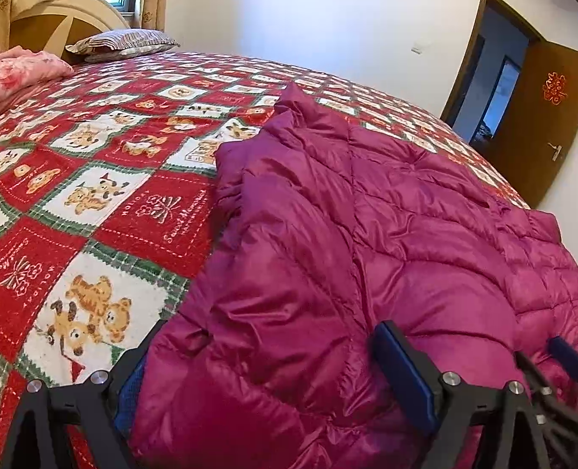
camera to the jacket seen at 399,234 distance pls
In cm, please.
14.9
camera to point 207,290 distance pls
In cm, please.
10.2
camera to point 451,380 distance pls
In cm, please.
6.1
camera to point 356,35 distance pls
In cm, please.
162.2
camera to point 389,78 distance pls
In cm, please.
182.3
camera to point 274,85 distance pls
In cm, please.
56.2
